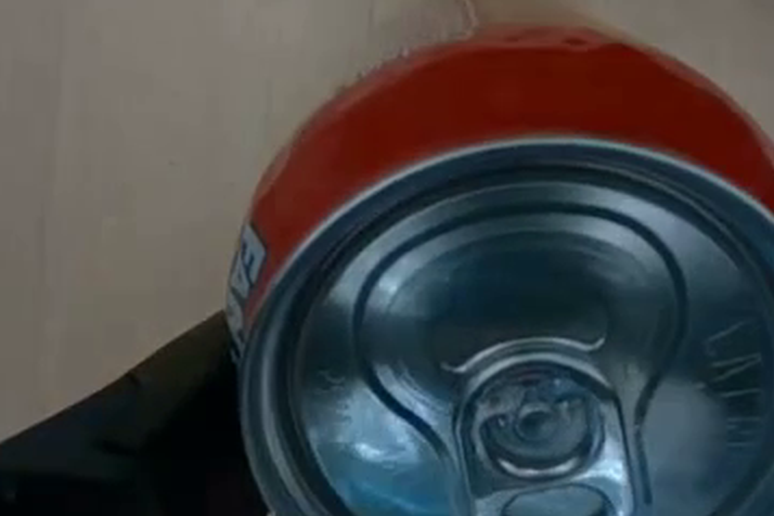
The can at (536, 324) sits 4.6 centimetres from the gripper's fingertips.
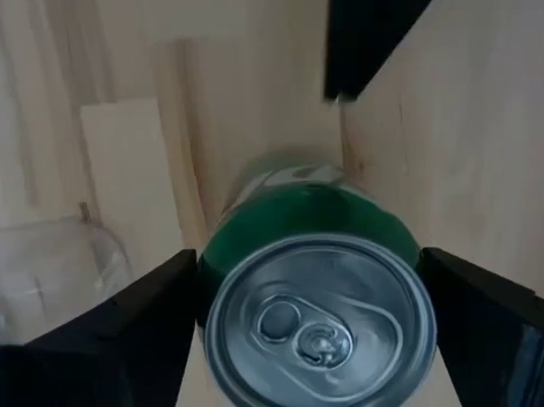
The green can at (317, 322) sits 2.5 centimetres from the gripper's fingertips.
